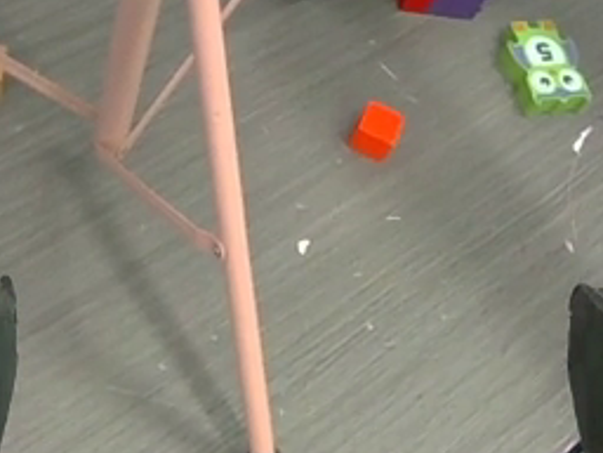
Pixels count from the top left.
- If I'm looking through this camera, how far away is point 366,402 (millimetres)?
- 597 millimetres
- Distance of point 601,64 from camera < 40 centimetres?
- Nope
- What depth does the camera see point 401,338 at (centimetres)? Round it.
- 62 centimetres
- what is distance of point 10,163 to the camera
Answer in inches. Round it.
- 24 inches
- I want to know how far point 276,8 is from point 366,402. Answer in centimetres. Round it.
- 28 centimetres
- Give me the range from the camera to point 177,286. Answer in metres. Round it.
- 0.60 metres
